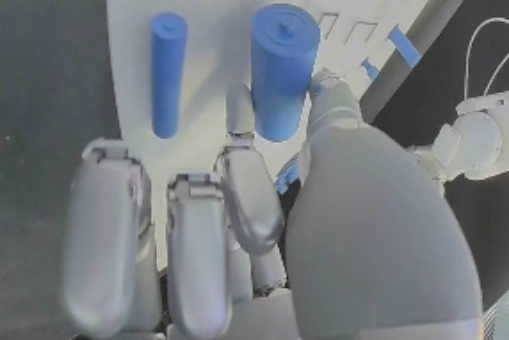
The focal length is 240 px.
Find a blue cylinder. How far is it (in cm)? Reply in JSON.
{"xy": [166, 29], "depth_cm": 7.6}
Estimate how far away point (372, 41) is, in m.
0.247
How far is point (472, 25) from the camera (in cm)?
54.9
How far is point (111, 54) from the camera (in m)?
0.074
